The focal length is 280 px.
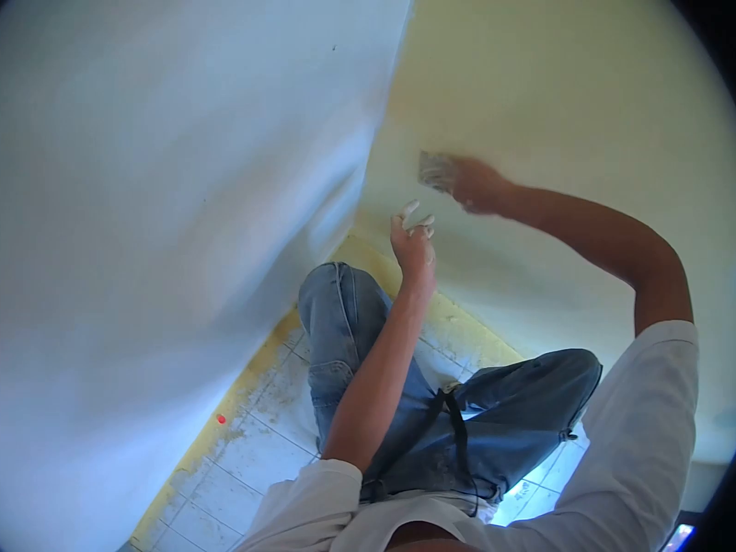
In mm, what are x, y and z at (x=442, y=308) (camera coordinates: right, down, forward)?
(290, 125, 1071)

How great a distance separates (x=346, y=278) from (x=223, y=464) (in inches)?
38.09

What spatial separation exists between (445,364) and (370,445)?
2.506 ft

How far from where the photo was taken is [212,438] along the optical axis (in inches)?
32.35

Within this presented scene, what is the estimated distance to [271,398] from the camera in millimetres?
908

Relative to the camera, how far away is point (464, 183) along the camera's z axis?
435mm

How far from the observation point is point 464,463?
411 millimetres

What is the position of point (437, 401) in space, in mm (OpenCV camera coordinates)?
(131, 225, 464)

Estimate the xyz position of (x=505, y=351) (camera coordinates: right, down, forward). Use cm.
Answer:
(60.3, 32.1, 108.7)

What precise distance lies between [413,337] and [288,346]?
0.68 meters

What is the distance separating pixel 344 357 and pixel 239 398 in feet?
2.37

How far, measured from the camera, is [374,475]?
37.6 cm

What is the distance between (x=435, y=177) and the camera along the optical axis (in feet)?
1.68

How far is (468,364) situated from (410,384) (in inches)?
27.56

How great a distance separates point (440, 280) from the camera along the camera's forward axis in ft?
3.39

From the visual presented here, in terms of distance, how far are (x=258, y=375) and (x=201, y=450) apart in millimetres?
421

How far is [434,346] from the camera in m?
1.03

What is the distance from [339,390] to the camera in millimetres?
393
